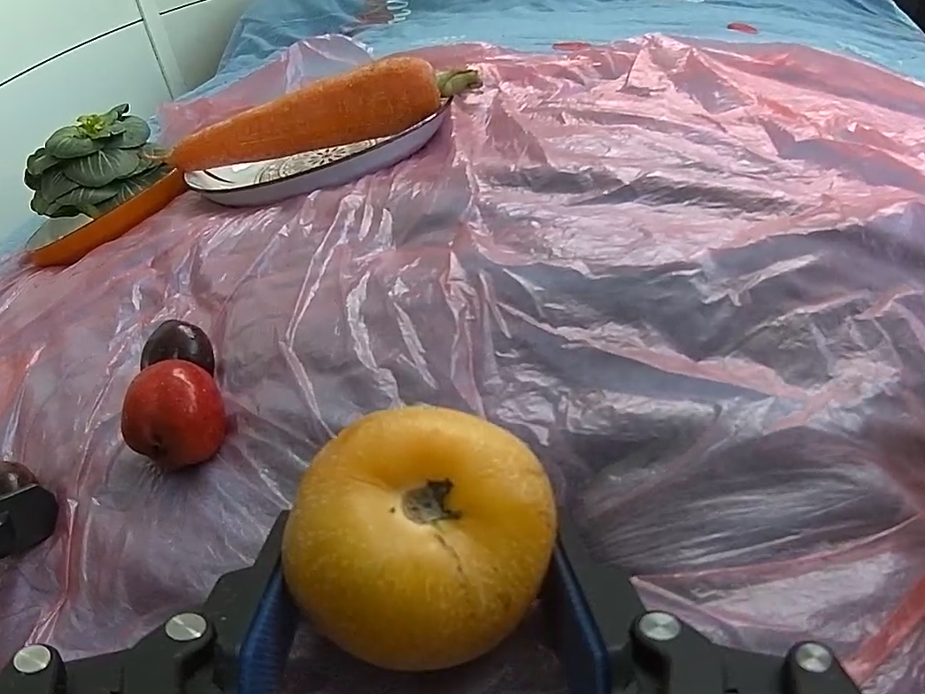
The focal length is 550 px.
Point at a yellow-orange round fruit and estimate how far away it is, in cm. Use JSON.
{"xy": [420, 535], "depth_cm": 8.6}
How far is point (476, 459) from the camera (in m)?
0.09
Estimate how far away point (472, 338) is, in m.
0.15
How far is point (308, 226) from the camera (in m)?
0.24
